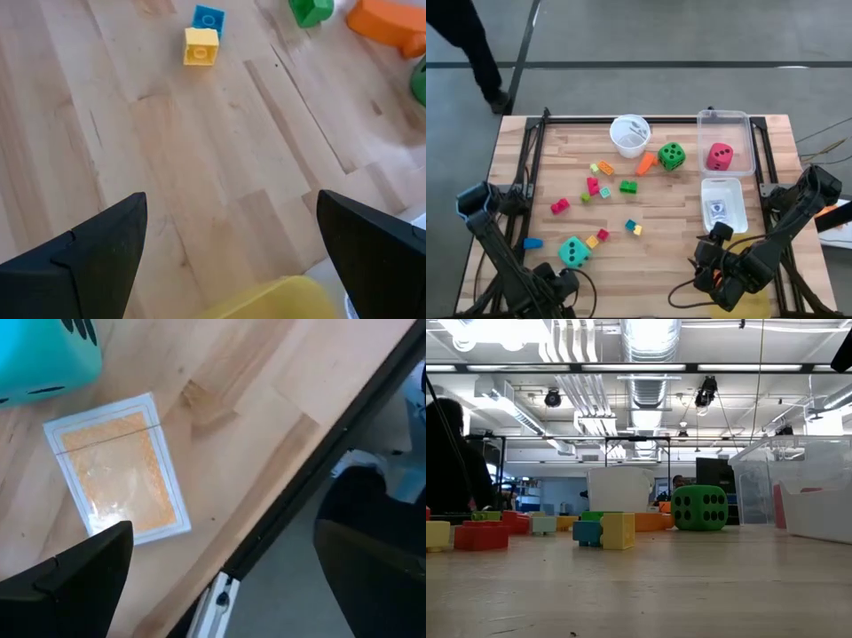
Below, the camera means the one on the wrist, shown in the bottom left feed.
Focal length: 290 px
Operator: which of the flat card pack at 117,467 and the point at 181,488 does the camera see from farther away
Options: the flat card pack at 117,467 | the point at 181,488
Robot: the point at 181,488
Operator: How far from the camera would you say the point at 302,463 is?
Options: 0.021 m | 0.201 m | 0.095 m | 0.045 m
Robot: 0.201 m
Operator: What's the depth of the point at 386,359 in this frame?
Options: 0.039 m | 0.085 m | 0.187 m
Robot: 0.187 m
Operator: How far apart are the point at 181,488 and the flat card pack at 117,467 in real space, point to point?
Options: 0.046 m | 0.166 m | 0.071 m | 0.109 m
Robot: 0.046 m
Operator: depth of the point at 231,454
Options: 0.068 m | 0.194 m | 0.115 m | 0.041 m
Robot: 0.194 m
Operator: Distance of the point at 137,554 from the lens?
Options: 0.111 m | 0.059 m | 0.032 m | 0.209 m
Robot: 0.209 m
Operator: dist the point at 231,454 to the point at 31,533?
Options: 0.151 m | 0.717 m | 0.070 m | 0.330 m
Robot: 0.151 m
